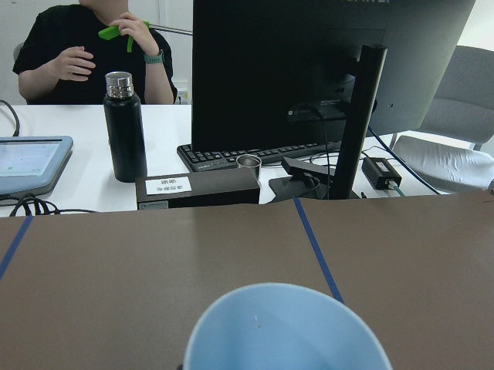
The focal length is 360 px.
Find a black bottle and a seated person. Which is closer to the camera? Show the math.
Black bottle: pixel (124, 127), depth: about 70.4 cm
Seated person: pixel (92, 53), depth: about 117.8 cm
Compare the depths: 70.4 < 117.8
Answer: black bottle
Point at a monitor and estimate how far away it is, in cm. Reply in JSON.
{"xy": [309, 69], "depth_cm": 60.0}
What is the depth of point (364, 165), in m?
0.869
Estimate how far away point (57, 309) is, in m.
0.387
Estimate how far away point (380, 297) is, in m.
0.432
